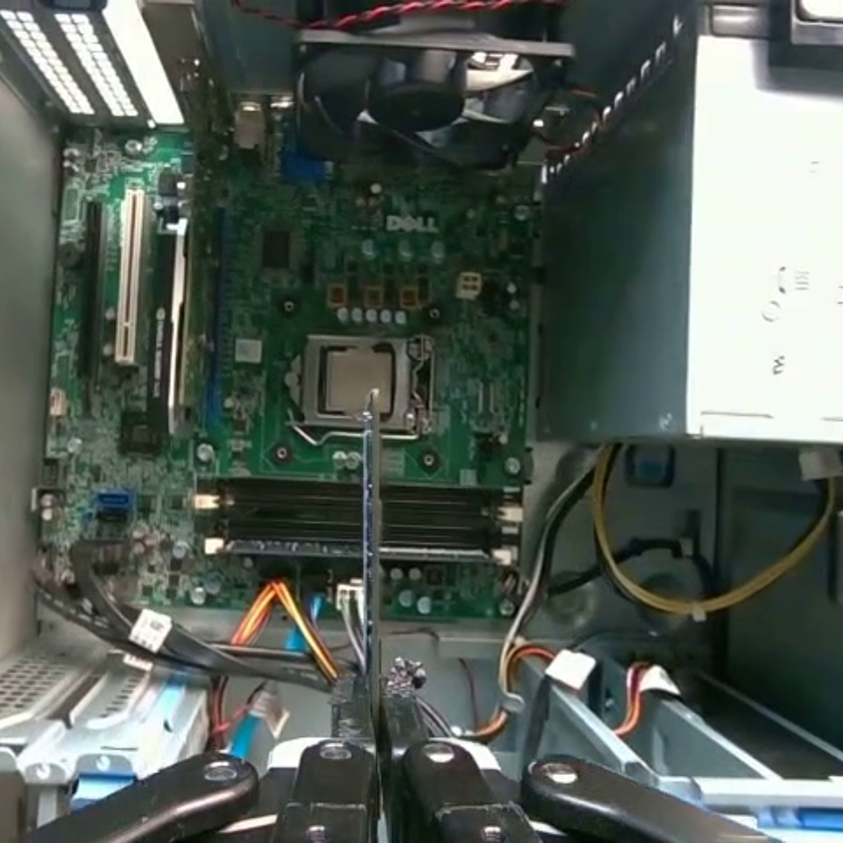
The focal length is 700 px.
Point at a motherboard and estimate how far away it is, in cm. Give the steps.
Position in the image: (244, 290)
Edges: (51, 357), (525, 381)
Size in the image = sqrt((525 - 51)**2 + (381 - 357)**2) = 475 px
Real size ~ 24.3 cm
Depth = focal length * real size / size in the image = 700 * 24.3 / 475 = 35.8 cm
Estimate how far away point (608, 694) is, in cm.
35.5
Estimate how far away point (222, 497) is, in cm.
34.3
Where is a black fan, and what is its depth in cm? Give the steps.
Position in the image: (424, 88)
Edges: (296, 80), (549, 96)
Size in the image = sqrt((549 - 296)**2 + (96 - 80)**2) = 254 px
Real size ~ 9.3 cm
Depth = focal length * real size / size in the image = 700 * 9.3 / 254 = 25.6 cm
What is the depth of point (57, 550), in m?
0.35
